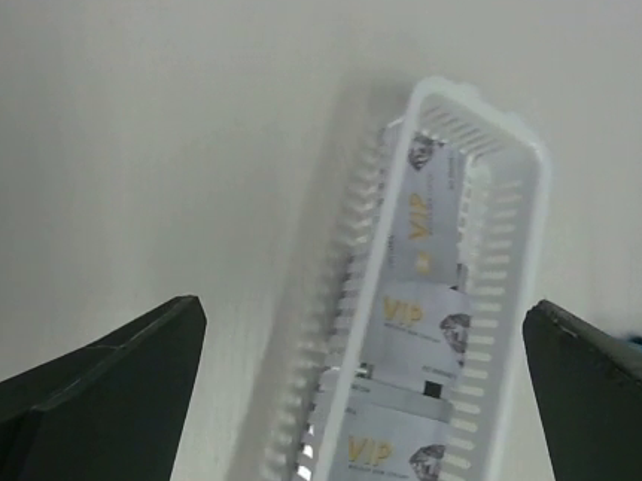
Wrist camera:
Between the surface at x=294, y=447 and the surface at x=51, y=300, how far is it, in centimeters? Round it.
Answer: Just about 13 centimeters.
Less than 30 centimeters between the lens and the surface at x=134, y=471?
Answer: Yes.
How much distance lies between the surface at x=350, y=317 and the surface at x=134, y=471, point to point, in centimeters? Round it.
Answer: Best guess: 17 centimeters.
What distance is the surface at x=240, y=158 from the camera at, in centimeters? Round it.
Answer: The depth is 29 centimeters.
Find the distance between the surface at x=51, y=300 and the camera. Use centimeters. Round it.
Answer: It's about 24 centimeters away.
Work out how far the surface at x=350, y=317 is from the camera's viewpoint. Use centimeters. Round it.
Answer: 27 centimeters.
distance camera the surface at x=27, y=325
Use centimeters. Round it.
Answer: Around 24 centimeters.
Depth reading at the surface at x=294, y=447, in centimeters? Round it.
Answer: The camera is 29 centimeters from the surface at x=294, y=447.
